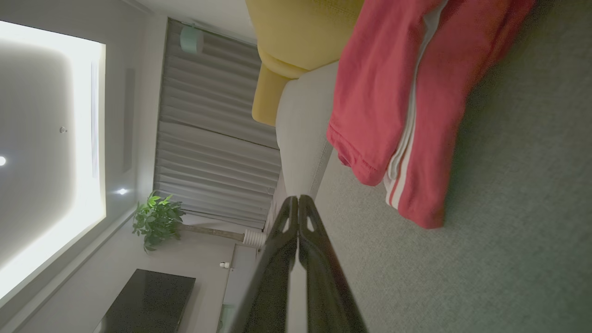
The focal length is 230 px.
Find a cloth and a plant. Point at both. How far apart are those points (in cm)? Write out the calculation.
Cloth: at (414, 65), depth ~ 14.6 cm
Plant: at (159, 213), depth ~ 329.4 cm
Offset across the image ~ 212.7 cm
Depth offset = 329.4 - 14.6 = 314.8 cm
Distance = sqrt(offset across the image**2 + depth offset**2) = sqrt(212.7**2 + 314.8**2) = 379.9 cm
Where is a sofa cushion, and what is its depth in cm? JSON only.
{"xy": [309, 147], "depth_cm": 71.3}
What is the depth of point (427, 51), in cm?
14.2
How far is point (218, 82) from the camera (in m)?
3.468
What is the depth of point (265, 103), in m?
2.800
